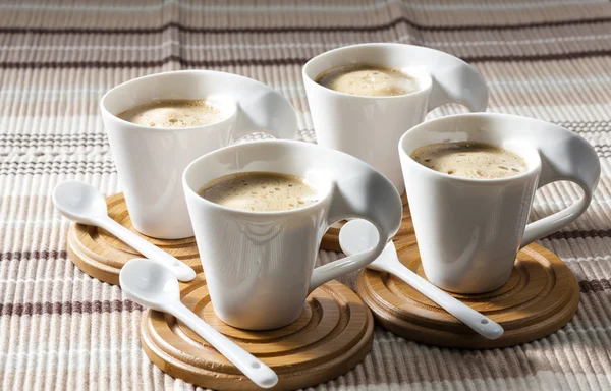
Tell me the distance from the camera to the white ceramic mug near 283,238. In cm, please. Tell me briefly.
Depth: 74.8 cm.
Could you tell me how far apart the coffee crema near 260,191 and the coffee cup handle near 562,167 really are, in cm? Tell me briefly.
roughly 18.0 cm
is the coffee cup handle near 562,167 further away than 170 cm from cam
No.
Checking: how far is the wooden coaster near 506,304 from my camera right now, in cm? Tell me briefly.
81.5 cm, roughly.
Estimate the real-world distance between the mug rim near 256,213 and the white ceramic mug near 283,238. In cm, please. Tell me briefly.
Straight line: 2.3 cm.
